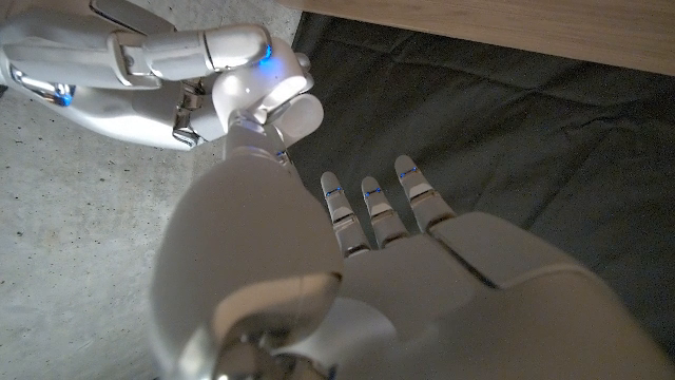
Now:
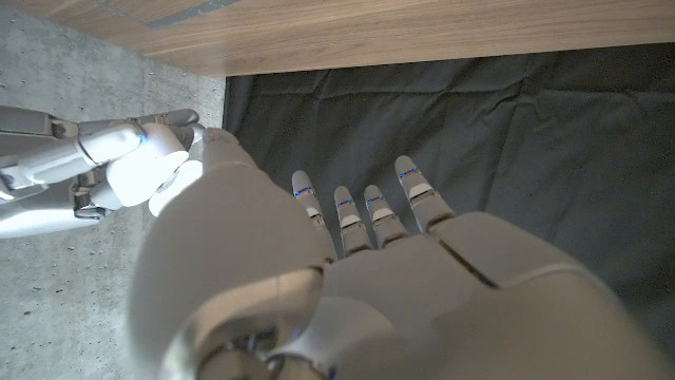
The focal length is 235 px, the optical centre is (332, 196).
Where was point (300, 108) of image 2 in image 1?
[371, 65]
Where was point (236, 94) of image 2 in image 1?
[308, 33]
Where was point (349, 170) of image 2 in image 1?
[403, 143]
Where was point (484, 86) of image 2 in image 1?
[584, 96]
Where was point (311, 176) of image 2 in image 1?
[363, 138]
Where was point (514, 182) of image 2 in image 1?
[576, 207]
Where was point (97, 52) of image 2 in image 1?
out of view
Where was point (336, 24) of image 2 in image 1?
out of view
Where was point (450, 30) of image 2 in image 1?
[575, 22]
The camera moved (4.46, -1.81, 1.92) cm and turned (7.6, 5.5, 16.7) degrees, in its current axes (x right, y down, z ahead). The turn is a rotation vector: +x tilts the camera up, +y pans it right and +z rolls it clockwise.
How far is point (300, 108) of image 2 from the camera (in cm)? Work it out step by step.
Match in image 1: (371, 65)
Lens distortion: small, but non-square pixels can throw off triangulation
Depth ≈ 60.7 cm
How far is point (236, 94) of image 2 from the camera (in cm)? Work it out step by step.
Match in image 1: (308, 33)
Lens distortion: small, but non-square pixels can throw off triangulation
Depth ≈ 73.9 cm
